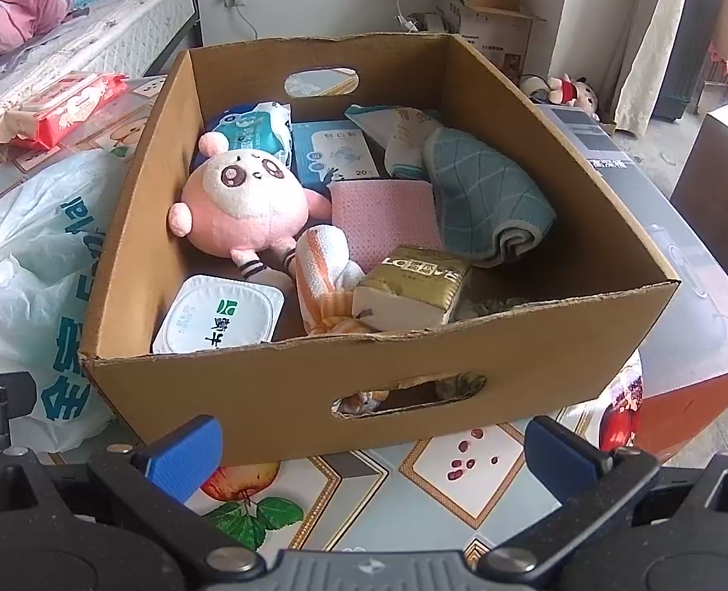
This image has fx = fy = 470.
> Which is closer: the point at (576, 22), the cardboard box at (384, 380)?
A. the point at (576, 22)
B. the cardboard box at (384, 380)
B.
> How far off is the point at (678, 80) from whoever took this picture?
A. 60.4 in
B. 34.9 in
A.
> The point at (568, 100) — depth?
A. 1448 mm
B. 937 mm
A.
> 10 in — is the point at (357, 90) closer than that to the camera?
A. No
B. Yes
A.
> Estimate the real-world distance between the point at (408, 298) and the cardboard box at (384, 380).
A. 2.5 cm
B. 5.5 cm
B.
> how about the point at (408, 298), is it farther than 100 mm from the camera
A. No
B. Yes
B.
